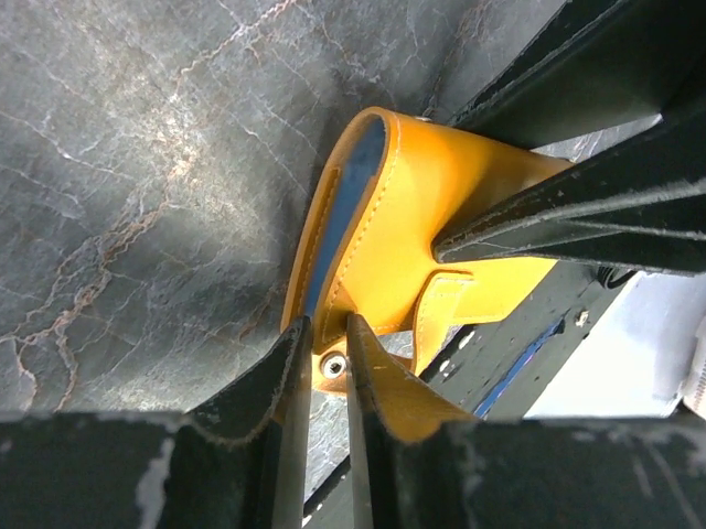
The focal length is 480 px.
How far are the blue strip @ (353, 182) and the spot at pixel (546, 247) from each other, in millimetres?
roughly 62 mm
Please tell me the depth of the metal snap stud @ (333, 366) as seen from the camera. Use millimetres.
roughly 144 mm
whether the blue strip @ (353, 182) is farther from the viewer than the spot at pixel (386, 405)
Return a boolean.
true
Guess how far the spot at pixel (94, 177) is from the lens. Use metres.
roughly 0.098 m
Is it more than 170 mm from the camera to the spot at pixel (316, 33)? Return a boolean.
false
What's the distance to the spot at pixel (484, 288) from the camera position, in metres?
roughly 0.173 m
